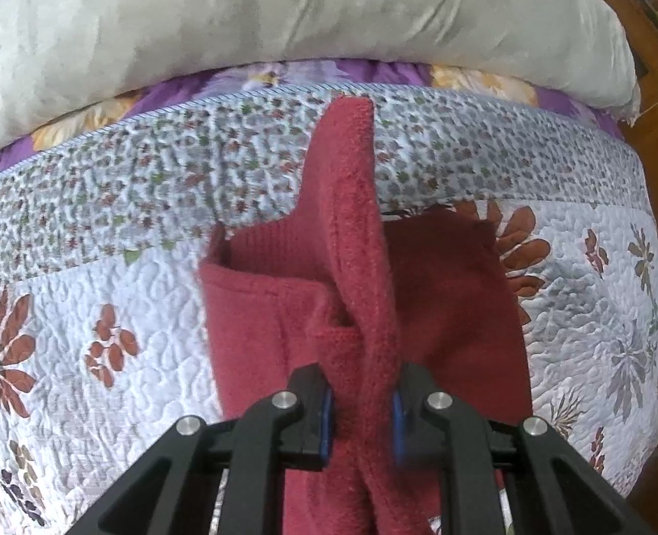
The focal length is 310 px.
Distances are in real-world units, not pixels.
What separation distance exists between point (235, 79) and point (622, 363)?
2.183ft

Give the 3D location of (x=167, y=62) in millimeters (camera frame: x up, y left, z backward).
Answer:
(214, 178, -248)

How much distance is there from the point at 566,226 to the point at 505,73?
24.6cm

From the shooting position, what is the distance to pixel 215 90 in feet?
1.016

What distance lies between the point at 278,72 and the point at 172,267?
0.250m

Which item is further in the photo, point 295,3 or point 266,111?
point 266,111

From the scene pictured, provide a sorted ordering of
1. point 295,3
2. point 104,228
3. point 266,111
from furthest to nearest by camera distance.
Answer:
point 266,111, point 104,228, point 295,3

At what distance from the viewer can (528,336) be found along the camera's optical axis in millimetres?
300

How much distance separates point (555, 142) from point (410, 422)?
1.609 ft

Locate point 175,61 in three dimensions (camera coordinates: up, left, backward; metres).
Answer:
(0.217, 0.170, -0.253)

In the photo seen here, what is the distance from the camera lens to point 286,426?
0.241 feet

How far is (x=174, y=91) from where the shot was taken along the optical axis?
0.985 feet

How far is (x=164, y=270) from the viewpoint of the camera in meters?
0.275

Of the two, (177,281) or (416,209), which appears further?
(416,209)

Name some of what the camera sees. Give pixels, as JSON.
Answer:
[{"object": "white pillow", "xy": [284, 1]}]

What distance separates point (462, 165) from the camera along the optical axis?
324 millimetres

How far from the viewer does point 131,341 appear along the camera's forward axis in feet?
0.844

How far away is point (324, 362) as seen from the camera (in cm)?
9.3
